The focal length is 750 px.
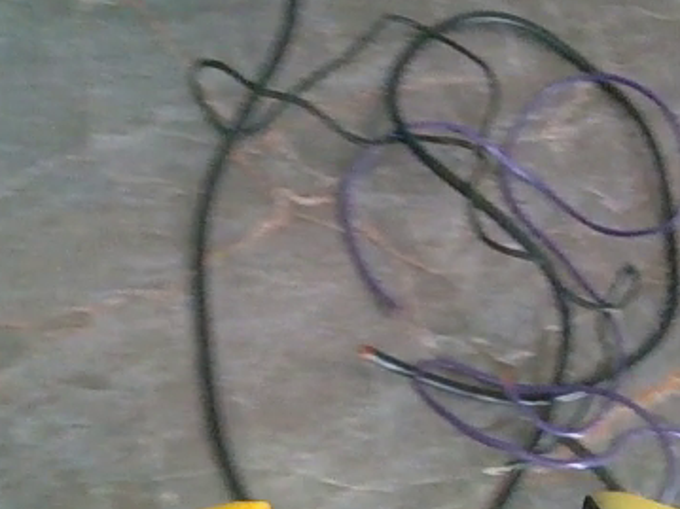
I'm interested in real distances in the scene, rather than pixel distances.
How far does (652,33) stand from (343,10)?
0.112 metres

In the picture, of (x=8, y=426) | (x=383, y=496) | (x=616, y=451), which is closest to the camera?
(x=8, y=426)

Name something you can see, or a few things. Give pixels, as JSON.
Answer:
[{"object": "cables", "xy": [523, 250]}]

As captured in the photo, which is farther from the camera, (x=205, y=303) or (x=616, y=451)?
(x=616, y=451)

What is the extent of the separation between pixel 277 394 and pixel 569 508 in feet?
0.288

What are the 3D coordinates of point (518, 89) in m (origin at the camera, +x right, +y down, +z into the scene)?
(0.054, -0.050, 0.222)

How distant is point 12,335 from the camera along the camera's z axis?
0.547ft

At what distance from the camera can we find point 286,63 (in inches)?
7.86

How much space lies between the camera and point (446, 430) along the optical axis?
0.193 meters

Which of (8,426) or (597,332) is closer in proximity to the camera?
(8,426)

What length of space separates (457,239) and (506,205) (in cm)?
2.0

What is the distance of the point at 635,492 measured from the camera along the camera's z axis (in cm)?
20.7

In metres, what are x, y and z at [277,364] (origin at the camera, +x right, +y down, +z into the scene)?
(-0.015, 0.027, 0.183)

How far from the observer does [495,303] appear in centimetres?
20.5

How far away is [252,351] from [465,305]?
59 mm

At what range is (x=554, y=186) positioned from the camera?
21.9cm

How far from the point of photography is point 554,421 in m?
0.203

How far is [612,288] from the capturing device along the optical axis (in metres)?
0.219
